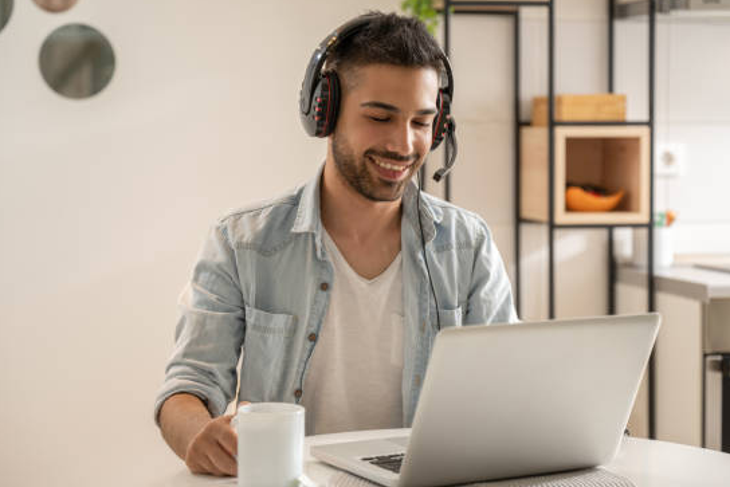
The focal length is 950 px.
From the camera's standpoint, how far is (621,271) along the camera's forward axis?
9.47 ft

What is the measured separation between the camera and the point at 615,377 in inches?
43.2

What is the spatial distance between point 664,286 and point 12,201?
6.01 ft

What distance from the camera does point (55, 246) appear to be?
269 centimetres

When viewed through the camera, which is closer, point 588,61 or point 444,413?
point 444,413

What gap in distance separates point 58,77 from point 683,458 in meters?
2.04

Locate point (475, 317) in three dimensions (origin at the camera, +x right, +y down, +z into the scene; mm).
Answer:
(200, 133, 1724)

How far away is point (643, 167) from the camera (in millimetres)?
2668

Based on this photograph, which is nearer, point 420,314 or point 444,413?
point 444,413

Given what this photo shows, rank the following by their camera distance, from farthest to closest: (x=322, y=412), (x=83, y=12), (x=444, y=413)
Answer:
(x=83, y=12), (x=322, y=412), (x=444, y=413)

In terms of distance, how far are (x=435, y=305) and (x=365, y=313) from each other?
13 centimetres

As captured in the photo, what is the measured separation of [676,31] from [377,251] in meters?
1.64

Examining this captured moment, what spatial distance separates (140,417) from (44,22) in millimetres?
1141

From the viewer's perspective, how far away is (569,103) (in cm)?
264

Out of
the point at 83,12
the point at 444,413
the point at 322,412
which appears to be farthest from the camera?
the point at 83,12

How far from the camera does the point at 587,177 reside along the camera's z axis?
9.53 feet

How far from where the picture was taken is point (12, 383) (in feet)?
8.85

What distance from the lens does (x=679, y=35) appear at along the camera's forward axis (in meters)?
2.91

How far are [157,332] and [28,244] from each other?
1.41ft

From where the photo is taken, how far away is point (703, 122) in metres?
2.95

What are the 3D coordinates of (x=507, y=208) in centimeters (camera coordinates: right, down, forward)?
(43, -11, 288)

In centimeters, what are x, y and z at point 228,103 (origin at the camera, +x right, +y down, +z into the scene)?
(-39, -40, 274)

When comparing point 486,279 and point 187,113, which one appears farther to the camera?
point 187,113
